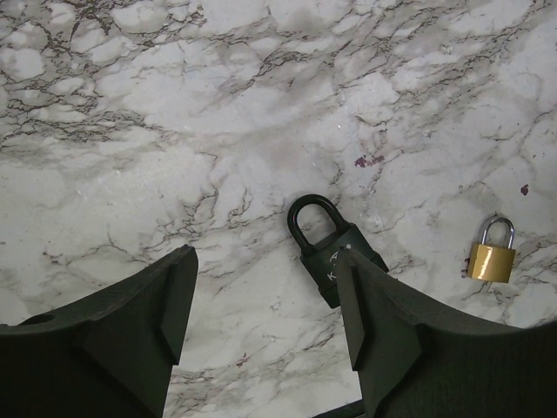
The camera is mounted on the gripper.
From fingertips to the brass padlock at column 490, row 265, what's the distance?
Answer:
24 centimeters.
